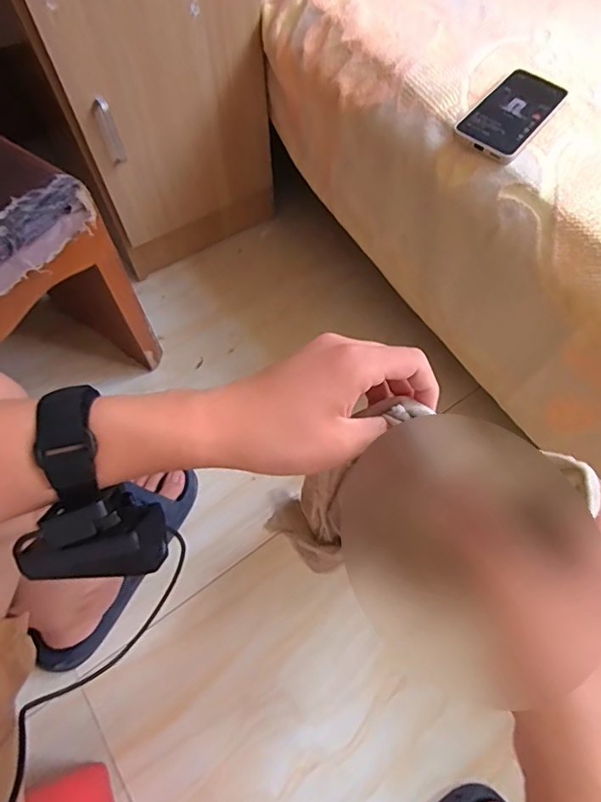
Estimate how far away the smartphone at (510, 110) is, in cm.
63.1
